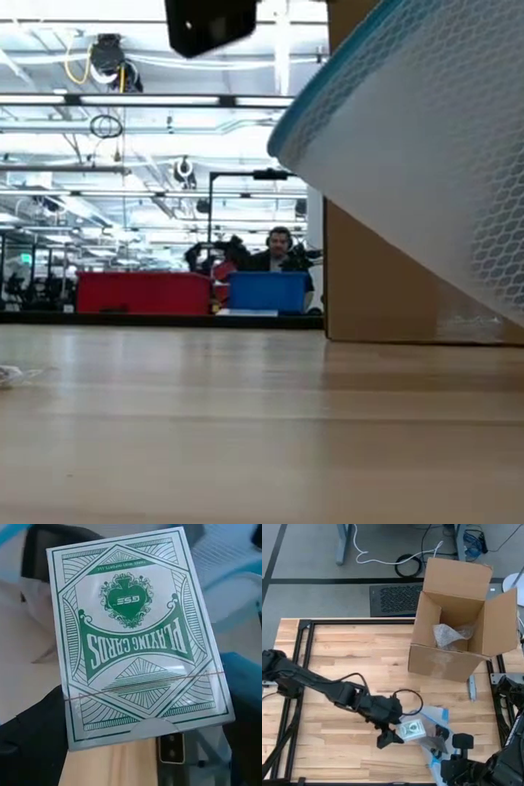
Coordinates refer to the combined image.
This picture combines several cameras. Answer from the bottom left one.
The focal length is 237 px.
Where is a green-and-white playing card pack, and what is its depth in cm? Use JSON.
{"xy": [136, 634], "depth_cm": 10.0}
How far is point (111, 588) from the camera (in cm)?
10.5
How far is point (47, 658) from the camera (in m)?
0.284
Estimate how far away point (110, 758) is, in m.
0.288
